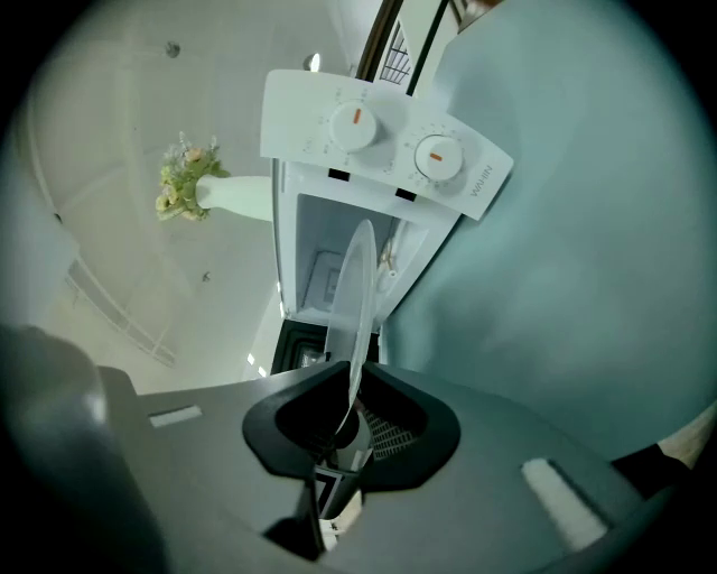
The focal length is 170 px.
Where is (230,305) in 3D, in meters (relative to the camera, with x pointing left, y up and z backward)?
(2.473, -0.463, -2.774)

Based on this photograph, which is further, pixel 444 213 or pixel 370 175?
pixel 444 213

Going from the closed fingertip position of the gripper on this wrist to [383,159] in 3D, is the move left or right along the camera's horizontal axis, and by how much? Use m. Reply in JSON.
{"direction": "right", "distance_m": 0.029}

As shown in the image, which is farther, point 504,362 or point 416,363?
point 416,363

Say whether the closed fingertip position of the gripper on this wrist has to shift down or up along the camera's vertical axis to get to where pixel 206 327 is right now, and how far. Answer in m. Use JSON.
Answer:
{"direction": "down", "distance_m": 0.781}

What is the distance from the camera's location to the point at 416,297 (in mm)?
298

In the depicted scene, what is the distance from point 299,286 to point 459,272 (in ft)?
0.929

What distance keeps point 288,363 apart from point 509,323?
37.5cm

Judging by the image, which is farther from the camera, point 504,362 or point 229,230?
point 229,230

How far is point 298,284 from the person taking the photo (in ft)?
1.045

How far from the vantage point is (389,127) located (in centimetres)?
10.9

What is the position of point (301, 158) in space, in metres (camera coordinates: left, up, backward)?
(0.051, 0.110, -0.128)

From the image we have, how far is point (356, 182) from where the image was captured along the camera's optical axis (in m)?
0.173

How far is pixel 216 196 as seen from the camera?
270mm

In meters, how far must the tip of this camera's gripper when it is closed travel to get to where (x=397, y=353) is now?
0.253

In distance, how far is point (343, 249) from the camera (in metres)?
0.560

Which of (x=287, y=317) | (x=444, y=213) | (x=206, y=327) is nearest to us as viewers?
(x=444, y=213)

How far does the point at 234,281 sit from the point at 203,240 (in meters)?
0.991

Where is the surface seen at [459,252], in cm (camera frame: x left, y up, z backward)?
(-13.6, 3.9, -20.7)

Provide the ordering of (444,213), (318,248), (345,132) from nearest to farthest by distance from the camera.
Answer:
(345,132) < (444,213) < (318,248)

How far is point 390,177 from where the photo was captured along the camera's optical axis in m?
0.141

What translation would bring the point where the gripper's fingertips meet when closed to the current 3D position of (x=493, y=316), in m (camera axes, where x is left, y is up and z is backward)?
(-0.142, 0.017, -0.036)

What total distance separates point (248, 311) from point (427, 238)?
145.90 inches

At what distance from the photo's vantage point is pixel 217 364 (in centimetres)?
234.0

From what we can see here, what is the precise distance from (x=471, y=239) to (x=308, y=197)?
0.730ft

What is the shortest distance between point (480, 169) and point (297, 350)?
0.428 m

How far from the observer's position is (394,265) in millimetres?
321
